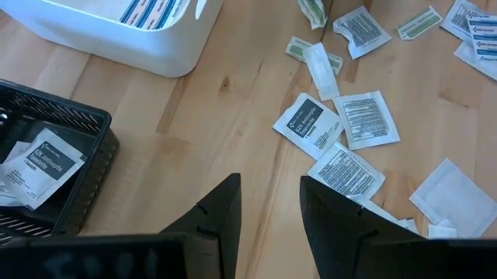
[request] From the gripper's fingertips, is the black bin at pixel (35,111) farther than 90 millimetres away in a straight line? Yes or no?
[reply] Yes.
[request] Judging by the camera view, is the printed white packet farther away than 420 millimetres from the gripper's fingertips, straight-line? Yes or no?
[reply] No.
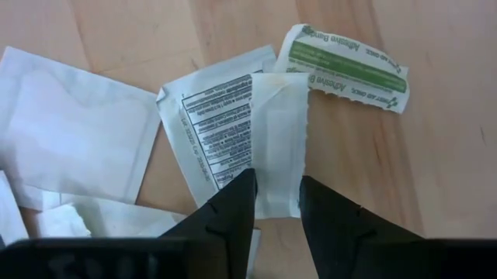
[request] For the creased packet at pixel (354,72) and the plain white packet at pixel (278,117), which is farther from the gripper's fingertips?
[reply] The creased packet.
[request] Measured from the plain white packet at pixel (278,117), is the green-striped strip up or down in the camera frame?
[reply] Up.
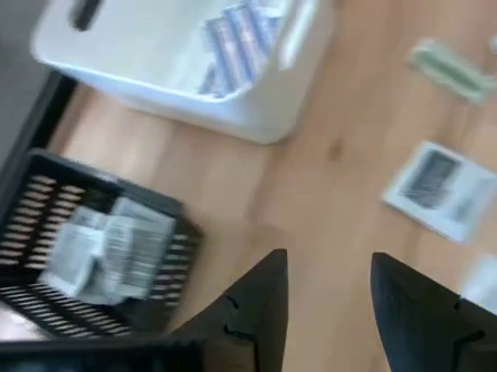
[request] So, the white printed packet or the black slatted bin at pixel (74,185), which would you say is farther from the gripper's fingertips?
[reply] The black slatted bin.
